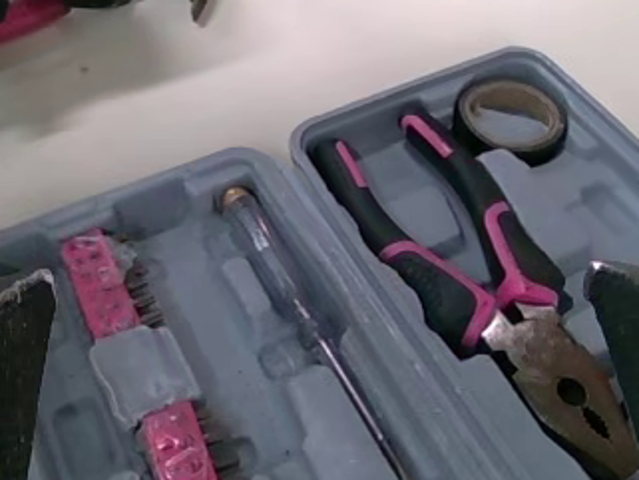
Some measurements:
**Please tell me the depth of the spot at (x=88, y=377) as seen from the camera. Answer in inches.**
9.9 in

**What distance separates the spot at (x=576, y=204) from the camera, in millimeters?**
297 mm

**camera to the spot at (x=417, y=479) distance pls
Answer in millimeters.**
230 mm

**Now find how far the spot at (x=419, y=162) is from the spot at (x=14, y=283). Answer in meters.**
0.234 m

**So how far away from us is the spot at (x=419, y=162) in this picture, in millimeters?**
310 mm

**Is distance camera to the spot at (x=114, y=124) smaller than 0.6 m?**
yes

